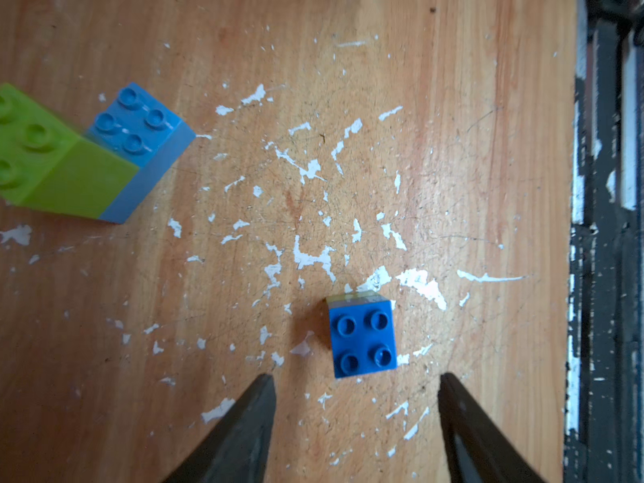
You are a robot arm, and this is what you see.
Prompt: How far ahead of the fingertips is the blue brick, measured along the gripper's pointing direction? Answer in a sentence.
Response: Along where the gripper points, the separation between its tips and the blue brick is 34 mm.

